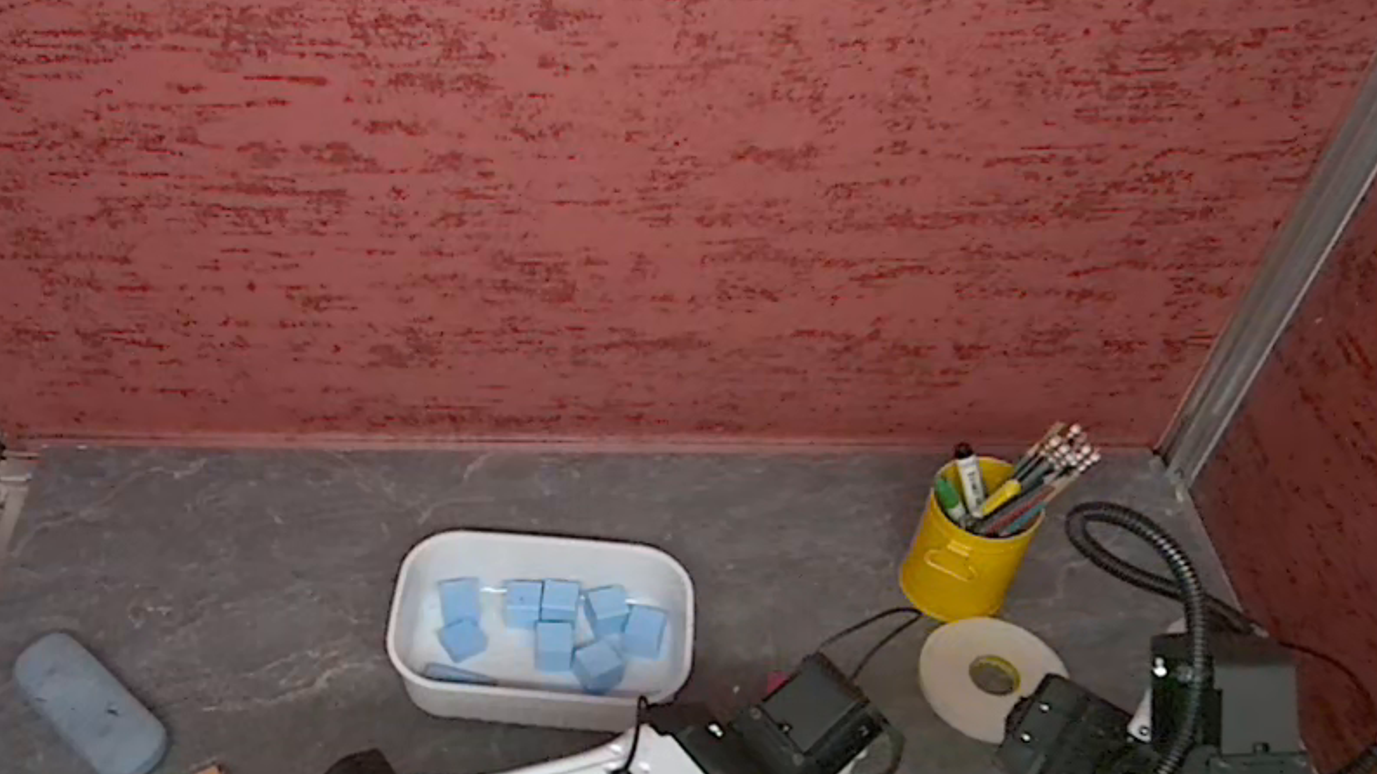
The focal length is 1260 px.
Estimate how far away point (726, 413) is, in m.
1.229
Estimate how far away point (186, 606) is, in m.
1.111
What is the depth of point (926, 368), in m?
1.185
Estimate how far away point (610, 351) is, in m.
1.159
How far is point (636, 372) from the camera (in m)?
1.182
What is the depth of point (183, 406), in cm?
122.9
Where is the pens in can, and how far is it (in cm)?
(1060, 459), 99.5 cm
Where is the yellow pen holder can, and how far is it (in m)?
(968, 549), 1.031 m
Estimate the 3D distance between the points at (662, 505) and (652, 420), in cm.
9.7
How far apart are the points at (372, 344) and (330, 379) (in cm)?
6.0
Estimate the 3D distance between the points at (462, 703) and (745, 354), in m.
0.428
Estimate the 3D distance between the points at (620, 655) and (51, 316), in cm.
60.0
